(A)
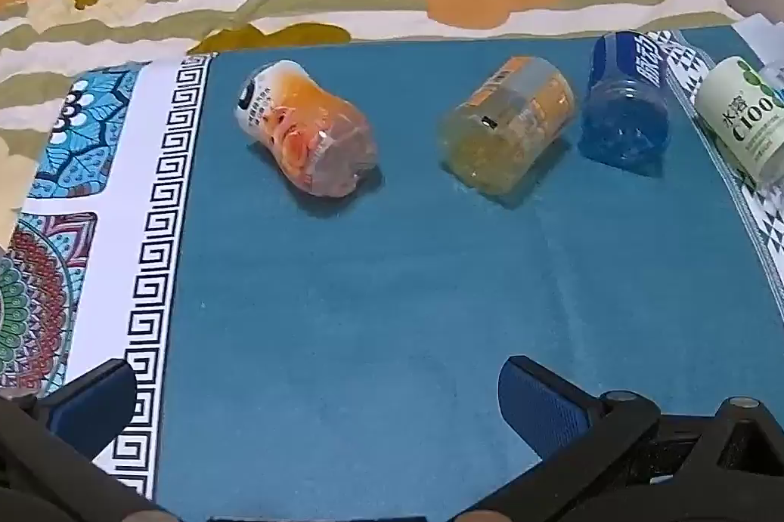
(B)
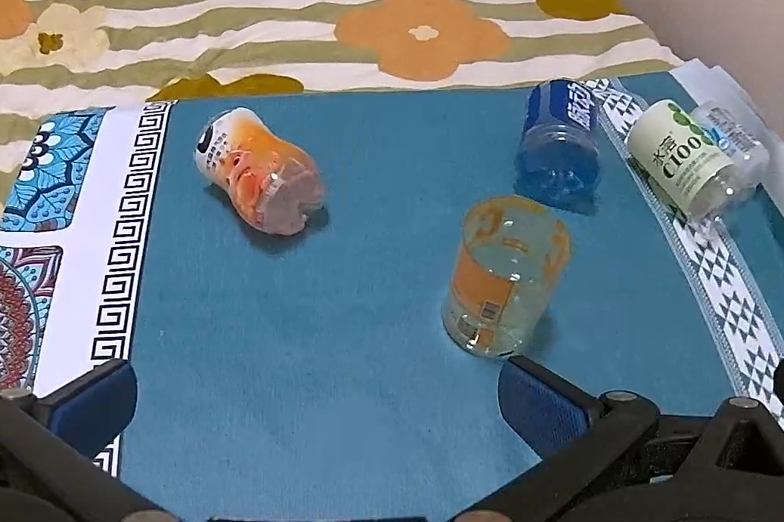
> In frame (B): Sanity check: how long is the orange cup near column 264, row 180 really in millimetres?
Probably 96 millimeters.
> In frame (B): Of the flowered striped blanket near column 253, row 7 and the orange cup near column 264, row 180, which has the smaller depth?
It's the orange cup.
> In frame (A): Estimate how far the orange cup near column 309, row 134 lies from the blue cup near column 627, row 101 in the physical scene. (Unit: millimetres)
Straight line: 203 millimeters.
